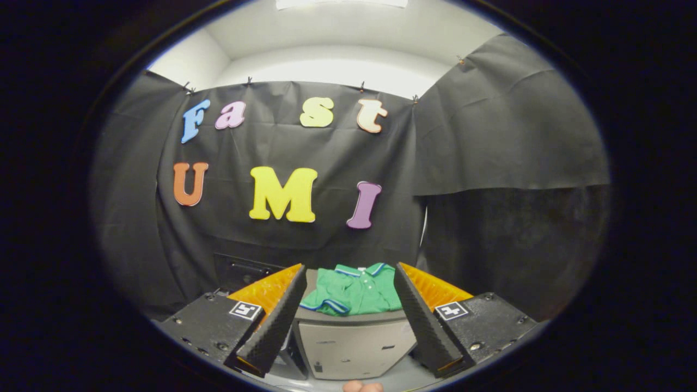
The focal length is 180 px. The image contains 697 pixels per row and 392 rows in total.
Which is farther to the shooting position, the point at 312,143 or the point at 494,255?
the point at 312,143

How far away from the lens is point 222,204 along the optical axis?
2.595ft

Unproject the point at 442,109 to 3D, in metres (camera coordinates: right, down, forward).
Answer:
(0.461, -0.524, 0.703)

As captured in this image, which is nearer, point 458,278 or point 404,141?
point 458,278

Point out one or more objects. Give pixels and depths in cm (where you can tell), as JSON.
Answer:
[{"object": "folded green polo shirt", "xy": [355, 294], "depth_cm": 40.8}, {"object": "light grey box-shaped washing machine", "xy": [354, 343]}]

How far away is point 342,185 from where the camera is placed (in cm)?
91.7

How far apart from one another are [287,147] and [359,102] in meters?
0.554

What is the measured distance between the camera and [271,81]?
827mm

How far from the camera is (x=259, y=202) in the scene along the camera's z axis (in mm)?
828

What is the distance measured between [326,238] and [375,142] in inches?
26.48

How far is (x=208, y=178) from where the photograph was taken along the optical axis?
2.528 feet

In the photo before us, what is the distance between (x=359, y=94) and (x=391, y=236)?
3.388 feet

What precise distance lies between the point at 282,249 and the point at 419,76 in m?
1.762

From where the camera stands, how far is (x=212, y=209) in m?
0.777

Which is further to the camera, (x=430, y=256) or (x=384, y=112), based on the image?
(x=384, y=112)

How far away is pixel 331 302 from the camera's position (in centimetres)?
32.6

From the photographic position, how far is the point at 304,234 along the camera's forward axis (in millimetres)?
879

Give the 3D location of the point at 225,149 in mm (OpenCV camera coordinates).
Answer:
(-755, -323, 786)
